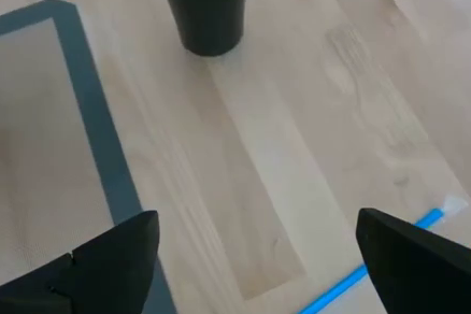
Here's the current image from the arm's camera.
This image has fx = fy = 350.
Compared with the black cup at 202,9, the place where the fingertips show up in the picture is lower.
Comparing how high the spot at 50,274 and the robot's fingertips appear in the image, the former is lower.
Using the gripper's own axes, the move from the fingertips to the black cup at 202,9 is 1.0 inches left, 2.8 inches up and 7.3 inches forward.
